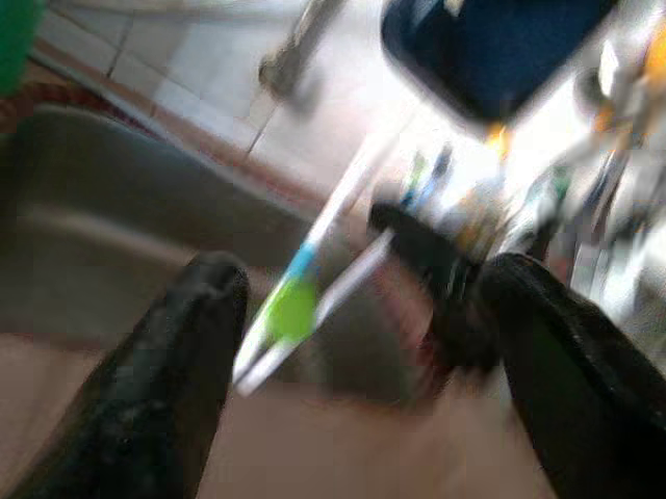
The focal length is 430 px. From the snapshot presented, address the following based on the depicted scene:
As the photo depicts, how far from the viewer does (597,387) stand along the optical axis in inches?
2.50

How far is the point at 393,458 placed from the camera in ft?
0.979

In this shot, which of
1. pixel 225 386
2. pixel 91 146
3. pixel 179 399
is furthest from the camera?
pixel 91 146

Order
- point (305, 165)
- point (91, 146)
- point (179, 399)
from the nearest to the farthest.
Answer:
point (179, 399), point (91, 146), point (305, 165)

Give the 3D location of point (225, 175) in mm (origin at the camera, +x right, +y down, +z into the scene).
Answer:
(-135, -89, 508)

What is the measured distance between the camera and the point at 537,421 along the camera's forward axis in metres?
0.078

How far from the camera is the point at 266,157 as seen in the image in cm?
60.5

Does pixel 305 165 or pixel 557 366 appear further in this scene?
pixel 305 165

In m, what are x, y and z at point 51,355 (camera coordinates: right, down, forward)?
(-0.136, 0.051, 0.198)

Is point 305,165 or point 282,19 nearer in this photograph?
point 282,19

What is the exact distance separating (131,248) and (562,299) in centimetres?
53.3

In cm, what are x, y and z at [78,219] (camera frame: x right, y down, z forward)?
(-29.8, -3.3, 47.9)

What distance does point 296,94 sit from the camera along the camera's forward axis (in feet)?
1.851

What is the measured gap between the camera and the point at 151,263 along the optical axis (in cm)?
53.2

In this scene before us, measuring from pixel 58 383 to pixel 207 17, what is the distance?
1.464 feet

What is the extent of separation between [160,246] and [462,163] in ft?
1.543

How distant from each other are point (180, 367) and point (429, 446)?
1.080 ft

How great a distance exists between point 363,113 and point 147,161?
0.305 metres

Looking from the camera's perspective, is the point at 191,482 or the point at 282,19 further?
the point at 282,19

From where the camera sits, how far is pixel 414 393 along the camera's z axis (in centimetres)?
40.4

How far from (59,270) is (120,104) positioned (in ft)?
0.626

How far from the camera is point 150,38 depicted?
1.586 ft

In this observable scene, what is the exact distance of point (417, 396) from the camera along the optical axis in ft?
1.309
